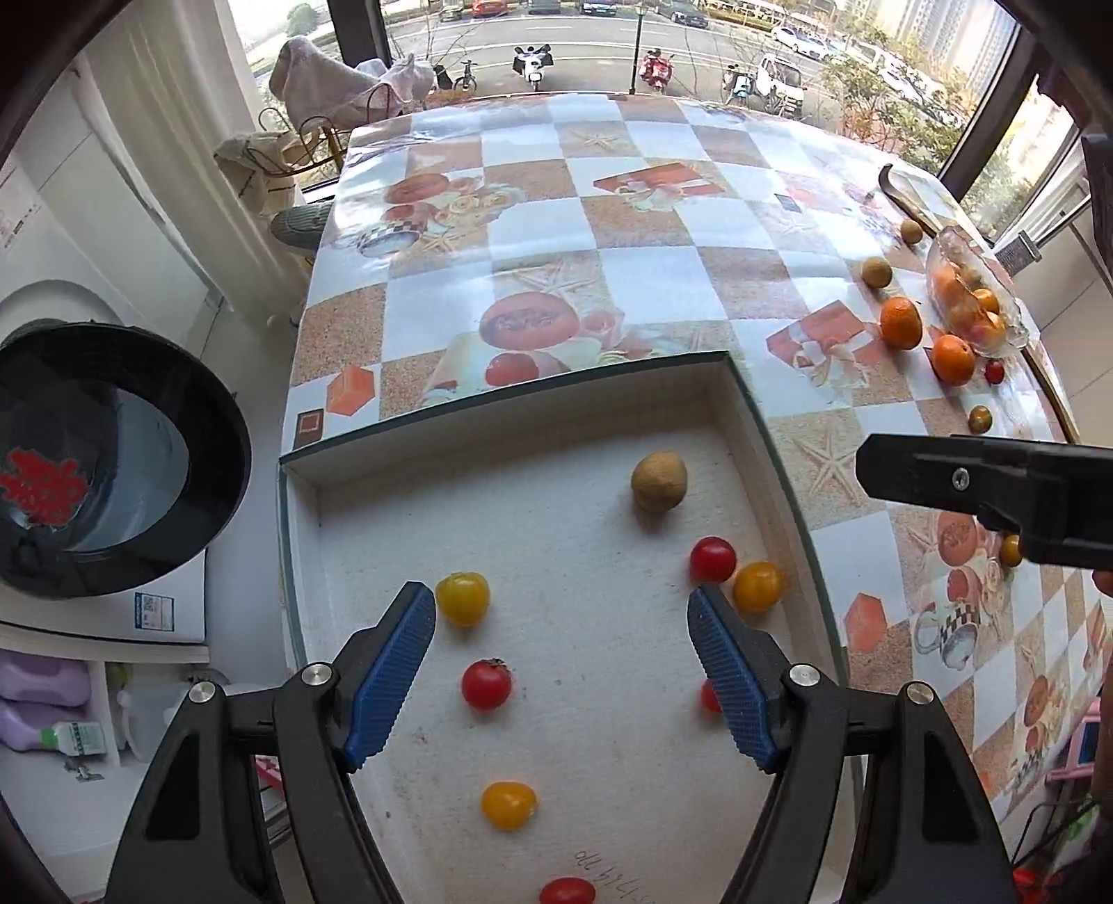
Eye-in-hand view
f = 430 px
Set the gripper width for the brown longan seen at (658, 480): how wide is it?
That'd be about 2.6 centimetres.
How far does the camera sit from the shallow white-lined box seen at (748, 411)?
Around 17.3 centimetres.
